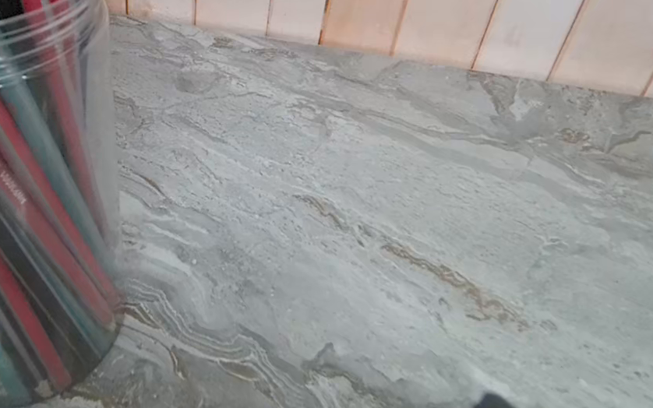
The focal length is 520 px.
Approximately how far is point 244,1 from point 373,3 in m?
0.115

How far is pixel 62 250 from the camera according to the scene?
172 millimetres

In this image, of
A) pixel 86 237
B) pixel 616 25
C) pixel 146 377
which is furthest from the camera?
pixel 616 25

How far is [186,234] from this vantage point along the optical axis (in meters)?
0.270

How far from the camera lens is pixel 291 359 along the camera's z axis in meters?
0.237

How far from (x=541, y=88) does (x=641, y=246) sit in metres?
0.153

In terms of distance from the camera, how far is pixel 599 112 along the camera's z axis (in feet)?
1.443

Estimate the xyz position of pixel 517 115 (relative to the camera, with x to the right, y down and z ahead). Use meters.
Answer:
(0.132, -0.063, 0.415)

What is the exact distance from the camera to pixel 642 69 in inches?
19.83

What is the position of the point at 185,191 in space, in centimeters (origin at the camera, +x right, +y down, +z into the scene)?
(-8.2, -0.6, 29.1)

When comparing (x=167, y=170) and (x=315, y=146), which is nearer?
(x=167, y=170)

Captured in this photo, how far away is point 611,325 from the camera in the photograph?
0.961 ft

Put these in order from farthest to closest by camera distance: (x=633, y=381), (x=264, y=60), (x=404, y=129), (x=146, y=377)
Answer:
(x=264, y=60)
(x=404, y=129)
(x=633, y=381)
(x=146, y=377)

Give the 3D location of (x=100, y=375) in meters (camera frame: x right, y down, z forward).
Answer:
(-0.093, 0.066, 0.211)

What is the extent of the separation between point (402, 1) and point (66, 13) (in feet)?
1.254

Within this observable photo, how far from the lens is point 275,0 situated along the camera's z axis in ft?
1.502

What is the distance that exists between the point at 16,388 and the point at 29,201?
82 mm

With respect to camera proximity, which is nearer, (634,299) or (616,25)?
(634,299)

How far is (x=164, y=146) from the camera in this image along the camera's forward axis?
1.028 feet

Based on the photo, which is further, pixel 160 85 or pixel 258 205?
pixel 160 85

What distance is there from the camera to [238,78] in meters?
0.383

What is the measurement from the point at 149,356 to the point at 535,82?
1.199 ft

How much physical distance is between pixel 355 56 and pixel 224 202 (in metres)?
0.201
